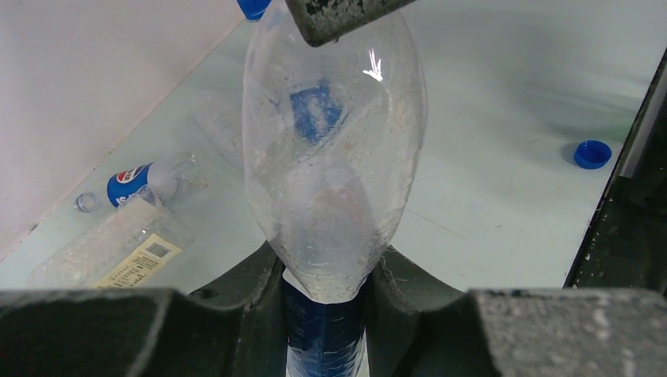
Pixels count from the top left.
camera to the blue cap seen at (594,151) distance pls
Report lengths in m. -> 0.355 metres or so.
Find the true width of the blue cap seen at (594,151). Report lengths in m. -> 0.034 metres
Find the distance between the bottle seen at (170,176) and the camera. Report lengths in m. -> 0.480 metres, roughly.
